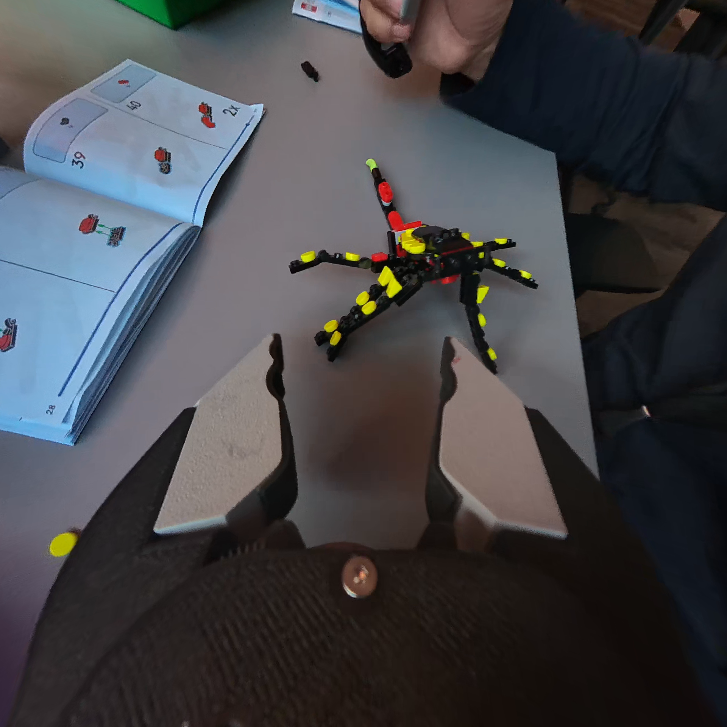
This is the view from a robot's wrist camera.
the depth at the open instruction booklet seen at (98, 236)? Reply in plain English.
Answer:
Approximately 0.156 m.
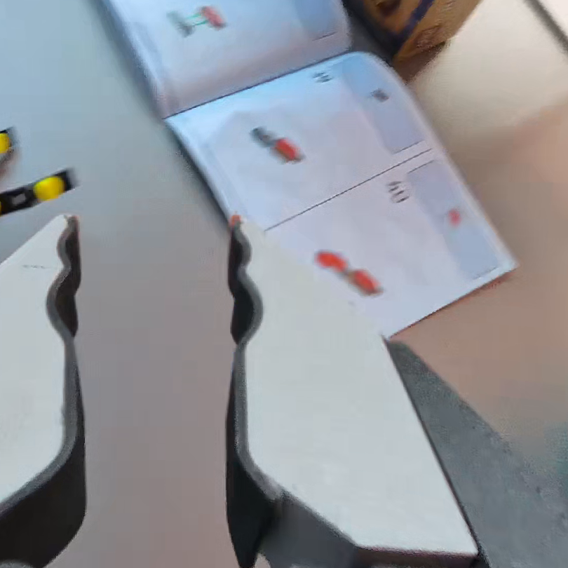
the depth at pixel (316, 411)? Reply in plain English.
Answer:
Approximately 0.084 m.
